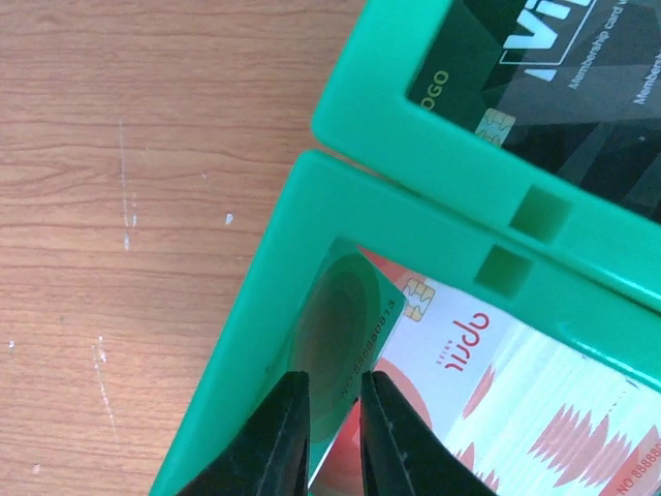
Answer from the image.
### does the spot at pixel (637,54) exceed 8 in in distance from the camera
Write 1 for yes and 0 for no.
0

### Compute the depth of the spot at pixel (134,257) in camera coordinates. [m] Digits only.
0.15

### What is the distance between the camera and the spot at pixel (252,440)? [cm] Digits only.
6

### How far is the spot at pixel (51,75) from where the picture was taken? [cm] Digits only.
14

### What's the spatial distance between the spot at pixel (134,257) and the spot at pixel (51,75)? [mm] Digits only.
70

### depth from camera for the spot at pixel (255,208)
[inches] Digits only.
6

